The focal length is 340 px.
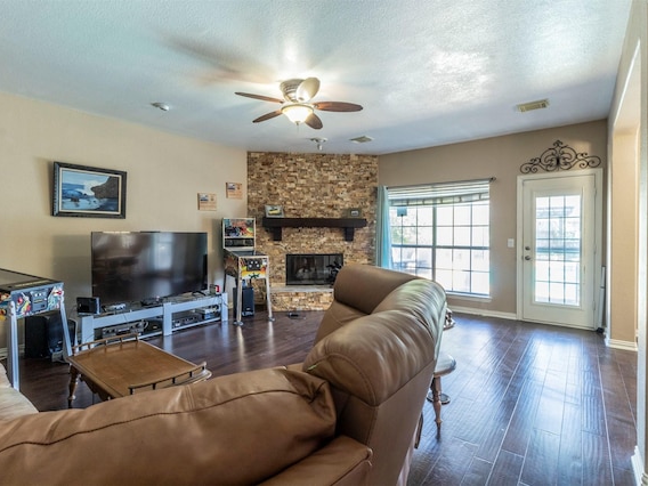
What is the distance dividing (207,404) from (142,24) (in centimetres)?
255

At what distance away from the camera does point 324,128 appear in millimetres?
4418

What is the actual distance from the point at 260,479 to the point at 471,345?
3560 millimetres

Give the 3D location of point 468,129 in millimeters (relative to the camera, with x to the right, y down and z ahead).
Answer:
(1879, -1479, 4477)

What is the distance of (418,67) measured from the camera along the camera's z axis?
2803mm

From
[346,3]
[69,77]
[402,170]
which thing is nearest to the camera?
[346,3]

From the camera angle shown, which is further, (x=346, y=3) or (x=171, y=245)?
(x=171, y=245)

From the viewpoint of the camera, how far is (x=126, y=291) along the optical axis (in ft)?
12.8

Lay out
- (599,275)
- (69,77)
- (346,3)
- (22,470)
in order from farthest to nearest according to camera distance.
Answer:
(599,275) → (69,77) → (346,3) → (22,470)

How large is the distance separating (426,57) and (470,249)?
10.9 ft

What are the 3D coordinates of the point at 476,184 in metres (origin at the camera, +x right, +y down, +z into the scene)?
(2.21, -0.85, 4.98)

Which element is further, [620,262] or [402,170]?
[402,170]

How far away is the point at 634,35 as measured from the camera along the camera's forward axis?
198cm

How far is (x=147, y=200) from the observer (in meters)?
4.46

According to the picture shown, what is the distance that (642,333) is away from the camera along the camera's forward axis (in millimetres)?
1671

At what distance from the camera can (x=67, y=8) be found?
2.09 metres

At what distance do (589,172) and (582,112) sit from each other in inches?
30.2

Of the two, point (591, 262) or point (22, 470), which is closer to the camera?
point (22, 470)

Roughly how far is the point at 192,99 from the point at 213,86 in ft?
1.49

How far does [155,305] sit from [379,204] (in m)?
3.63

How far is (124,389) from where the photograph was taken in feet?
5.69

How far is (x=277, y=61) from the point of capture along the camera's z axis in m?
2.69

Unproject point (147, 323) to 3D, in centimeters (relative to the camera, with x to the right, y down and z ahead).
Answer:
(-210, 96, 409)
